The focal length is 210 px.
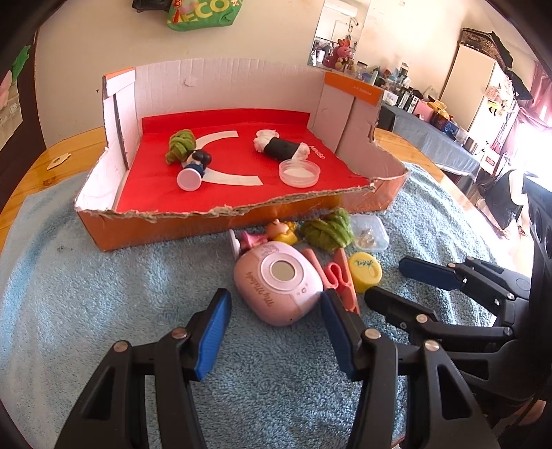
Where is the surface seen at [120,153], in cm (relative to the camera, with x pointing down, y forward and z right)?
(-9.2, 16.6, -16.6)

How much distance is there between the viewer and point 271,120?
0.290 meters

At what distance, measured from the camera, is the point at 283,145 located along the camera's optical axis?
22.2cm

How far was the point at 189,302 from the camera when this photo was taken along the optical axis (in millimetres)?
117

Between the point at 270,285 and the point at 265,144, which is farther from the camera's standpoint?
the point at 265,144

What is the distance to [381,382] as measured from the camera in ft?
0.161

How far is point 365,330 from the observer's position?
7.5 centimetres

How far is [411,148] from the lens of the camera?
1.511 ft

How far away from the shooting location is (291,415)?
0.085 meters

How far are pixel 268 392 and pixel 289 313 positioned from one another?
0.153 ft

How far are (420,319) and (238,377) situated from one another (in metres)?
0.104

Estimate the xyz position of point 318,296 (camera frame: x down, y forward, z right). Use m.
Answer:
(0.032, 0.115, 0.024)

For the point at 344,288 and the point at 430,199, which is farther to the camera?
the point at 430,199

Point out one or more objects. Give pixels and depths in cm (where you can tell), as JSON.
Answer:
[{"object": "clear case", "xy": [371, 233]}, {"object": "clear lid", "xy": [299, 172]}, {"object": "yellow cap", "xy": [364, 271], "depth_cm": 14.0}, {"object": "small doll", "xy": [195, 169], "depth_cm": 16.1}, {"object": "orange cardboard box", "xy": [166, 228], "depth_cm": 12.3}, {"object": "black-and-white plush", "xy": [279, 145], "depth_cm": 22.3}]

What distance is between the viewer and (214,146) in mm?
233

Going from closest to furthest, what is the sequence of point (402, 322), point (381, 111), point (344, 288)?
1. point (402, 322)
2. point (344, 288)
3. point (381, 111)

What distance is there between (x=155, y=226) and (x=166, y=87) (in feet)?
0.728

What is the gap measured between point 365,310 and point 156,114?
332 millimetres
